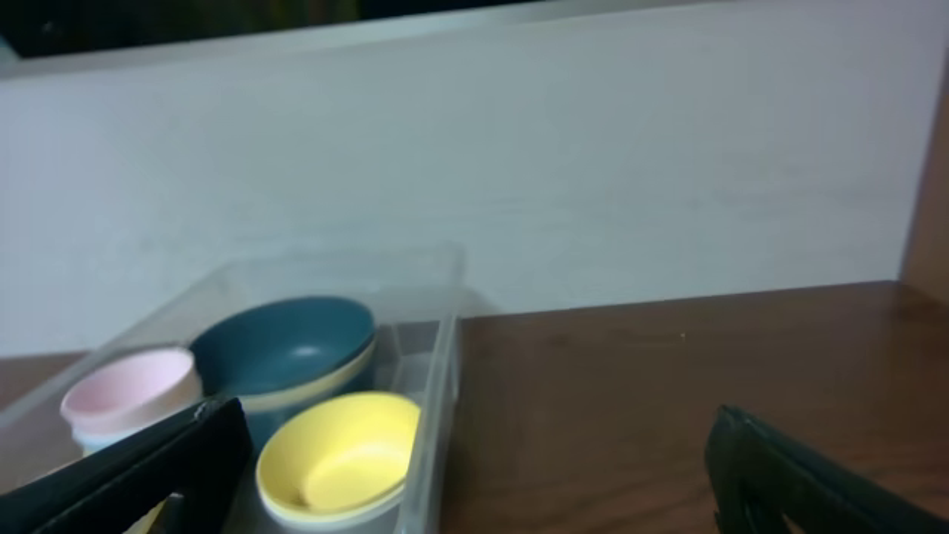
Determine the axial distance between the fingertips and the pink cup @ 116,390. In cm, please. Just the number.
18.8
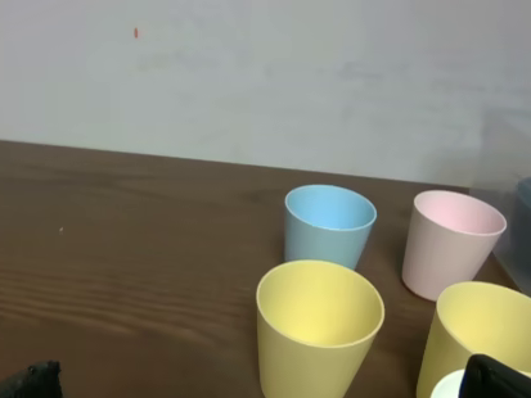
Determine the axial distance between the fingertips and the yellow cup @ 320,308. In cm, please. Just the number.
16.6
